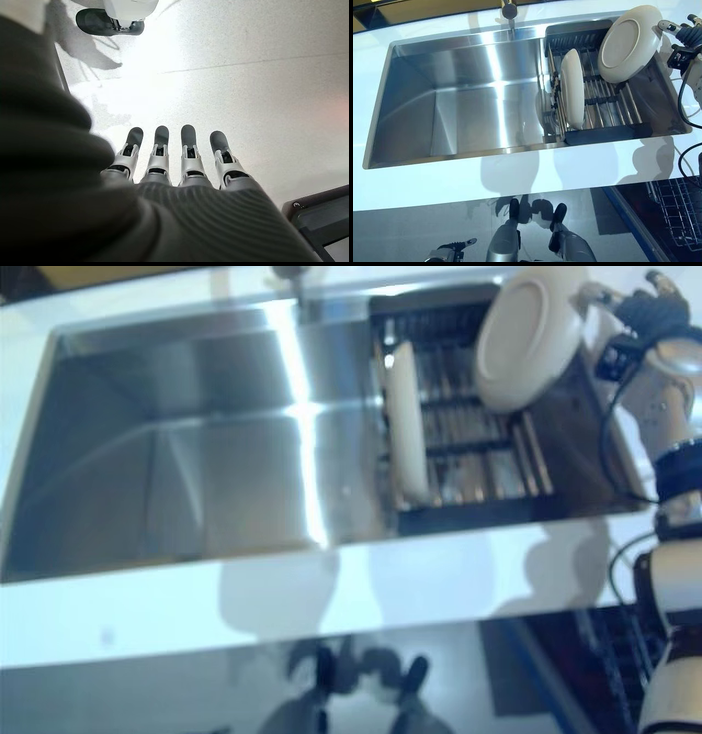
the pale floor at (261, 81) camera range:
23.5 inches
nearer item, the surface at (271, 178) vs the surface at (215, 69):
the surface at (215, 69)
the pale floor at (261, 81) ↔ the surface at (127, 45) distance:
19.3 inches
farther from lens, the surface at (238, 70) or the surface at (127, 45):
the surface at (238, 70)
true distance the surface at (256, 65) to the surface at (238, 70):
2.6 inches
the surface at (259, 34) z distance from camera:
21.2 inches
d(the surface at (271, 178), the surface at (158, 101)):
26.3 inches
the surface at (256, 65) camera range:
22.5 inches
